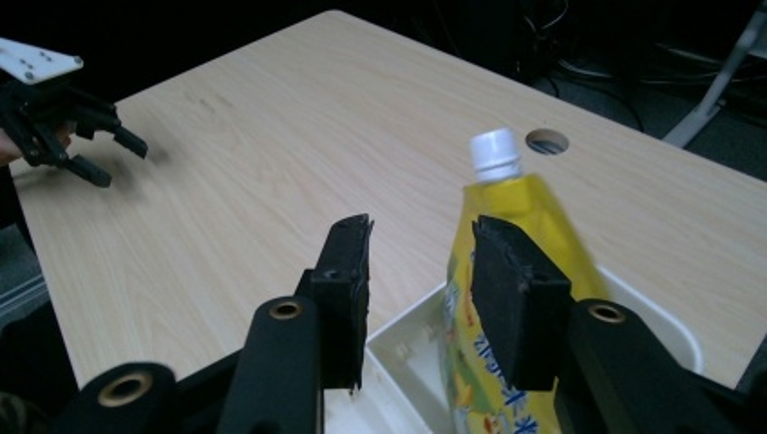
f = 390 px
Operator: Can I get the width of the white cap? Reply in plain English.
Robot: It measures about 2.0cm.
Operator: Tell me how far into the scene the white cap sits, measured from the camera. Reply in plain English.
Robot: I'd estimate 17.2cm.
